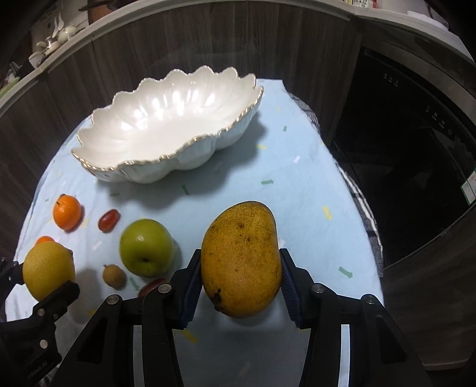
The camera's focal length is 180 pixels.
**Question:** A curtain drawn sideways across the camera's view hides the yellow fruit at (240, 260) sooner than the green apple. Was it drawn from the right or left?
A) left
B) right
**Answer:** B

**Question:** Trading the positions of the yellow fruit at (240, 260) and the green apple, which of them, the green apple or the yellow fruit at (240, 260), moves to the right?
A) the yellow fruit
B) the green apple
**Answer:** B

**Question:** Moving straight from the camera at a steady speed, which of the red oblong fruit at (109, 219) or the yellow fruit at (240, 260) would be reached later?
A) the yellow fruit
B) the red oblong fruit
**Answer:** B

